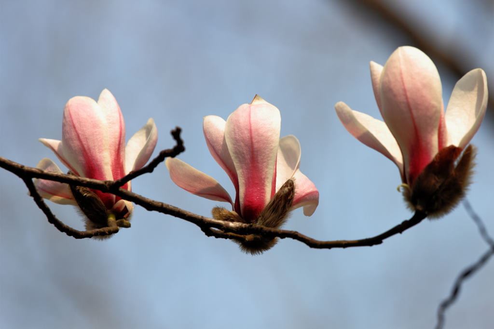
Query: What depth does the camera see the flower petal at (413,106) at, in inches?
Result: Around 13.2 in
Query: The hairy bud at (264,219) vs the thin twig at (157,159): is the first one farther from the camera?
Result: Yes
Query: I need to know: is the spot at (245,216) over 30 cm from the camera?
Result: Yes
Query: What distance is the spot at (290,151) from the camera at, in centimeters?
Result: Around 40.9 cm
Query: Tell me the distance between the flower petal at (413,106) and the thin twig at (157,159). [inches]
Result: Around 5.3 in
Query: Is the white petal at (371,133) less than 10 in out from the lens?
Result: No
